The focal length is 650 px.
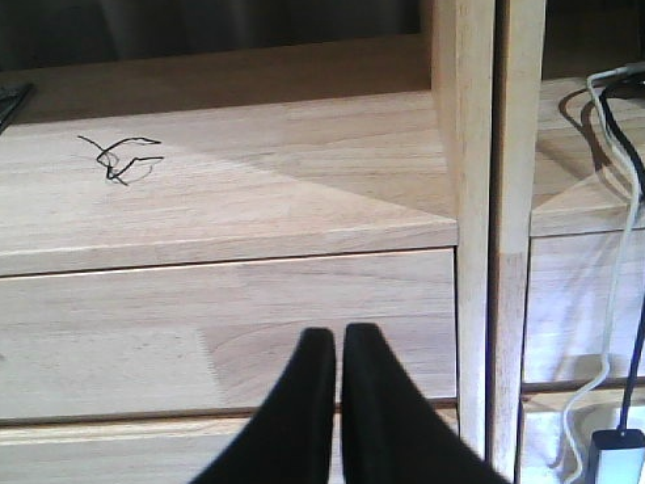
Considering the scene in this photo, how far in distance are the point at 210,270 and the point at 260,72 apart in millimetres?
254

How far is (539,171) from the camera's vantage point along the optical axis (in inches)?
15.88

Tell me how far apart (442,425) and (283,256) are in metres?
0.309

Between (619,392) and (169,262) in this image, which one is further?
(619,392)

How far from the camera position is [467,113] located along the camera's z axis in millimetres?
323

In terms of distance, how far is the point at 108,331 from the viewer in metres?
0.432

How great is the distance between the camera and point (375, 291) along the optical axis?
403mm

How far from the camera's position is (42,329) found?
0.435 meters

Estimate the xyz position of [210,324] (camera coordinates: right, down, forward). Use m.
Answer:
(-0.072, 0.053, 0.425)

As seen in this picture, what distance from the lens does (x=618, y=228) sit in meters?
0.375

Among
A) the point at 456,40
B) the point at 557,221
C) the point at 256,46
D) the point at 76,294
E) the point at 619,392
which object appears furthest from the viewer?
the point at 256,46

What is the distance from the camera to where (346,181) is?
1.361ft

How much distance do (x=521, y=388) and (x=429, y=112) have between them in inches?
8.37

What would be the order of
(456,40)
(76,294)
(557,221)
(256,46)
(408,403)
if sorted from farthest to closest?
(256,46), (76,294), (557,221), (456,40), (408,403)

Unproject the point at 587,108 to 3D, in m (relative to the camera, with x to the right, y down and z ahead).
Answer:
(0.190, -0.096, 0.458)

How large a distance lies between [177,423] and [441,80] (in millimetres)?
311

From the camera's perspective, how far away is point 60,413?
487mm

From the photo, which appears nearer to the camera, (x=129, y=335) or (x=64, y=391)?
(x=129, y=335)

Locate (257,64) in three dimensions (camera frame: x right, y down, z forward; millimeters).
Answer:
(-61, -165, 600)

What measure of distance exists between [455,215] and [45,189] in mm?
280

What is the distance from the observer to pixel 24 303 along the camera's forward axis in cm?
42.0

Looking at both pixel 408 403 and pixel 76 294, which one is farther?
pixel 76 294

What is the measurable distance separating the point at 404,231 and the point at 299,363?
27.7cm
